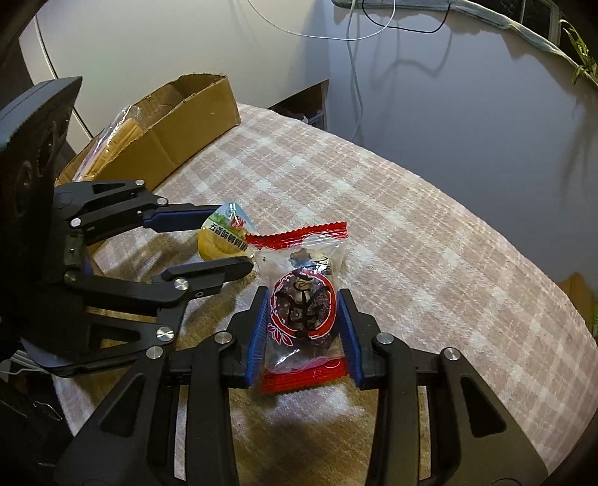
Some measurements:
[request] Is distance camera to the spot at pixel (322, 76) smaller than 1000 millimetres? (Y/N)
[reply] Y
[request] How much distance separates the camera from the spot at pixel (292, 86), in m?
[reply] 0.526 metres
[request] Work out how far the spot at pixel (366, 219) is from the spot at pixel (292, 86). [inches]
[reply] 21.3 inches
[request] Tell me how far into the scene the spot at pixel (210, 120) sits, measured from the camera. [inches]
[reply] 8.4 inches
